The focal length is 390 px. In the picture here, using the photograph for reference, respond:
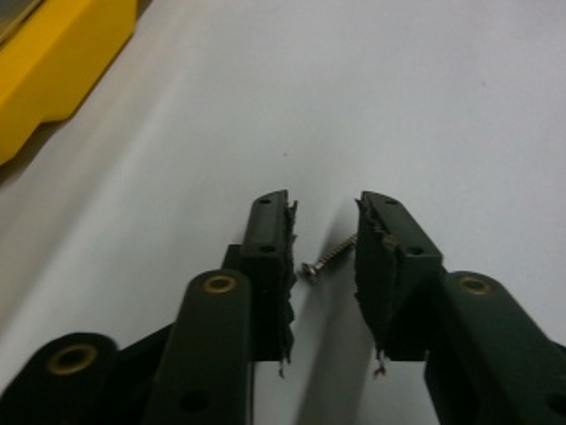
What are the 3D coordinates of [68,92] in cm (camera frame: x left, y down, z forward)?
(7.6, -4.2, 13.6)

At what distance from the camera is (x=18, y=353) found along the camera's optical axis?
0.340 feet

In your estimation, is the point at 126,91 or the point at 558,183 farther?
the point at 126,91

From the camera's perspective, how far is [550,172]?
0.120m

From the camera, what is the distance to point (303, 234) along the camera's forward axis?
0.379 ft

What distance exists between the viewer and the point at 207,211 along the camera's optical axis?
0.396 ft

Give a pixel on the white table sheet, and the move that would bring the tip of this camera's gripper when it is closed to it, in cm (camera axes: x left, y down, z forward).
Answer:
(487,133), offset (-5.8, -3.4, 1.5)

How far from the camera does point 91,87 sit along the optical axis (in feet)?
0.486

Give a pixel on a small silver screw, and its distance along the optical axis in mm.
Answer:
[329, 257], 110 mm

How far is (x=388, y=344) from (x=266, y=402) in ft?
0.124

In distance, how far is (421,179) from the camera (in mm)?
122

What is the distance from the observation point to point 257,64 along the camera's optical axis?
0.490 feet

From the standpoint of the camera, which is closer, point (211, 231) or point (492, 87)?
point (211, 231)

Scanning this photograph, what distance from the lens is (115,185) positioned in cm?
12.7

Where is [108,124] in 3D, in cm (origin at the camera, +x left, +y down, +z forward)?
(6.3, -3.2, 13.9)

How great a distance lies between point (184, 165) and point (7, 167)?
6.2cm

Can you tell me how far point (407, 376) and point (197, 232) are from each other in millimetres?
71

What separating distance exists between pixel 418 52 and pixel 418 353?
11.8cm

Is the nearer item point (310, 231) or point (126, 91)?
point (310, 231)
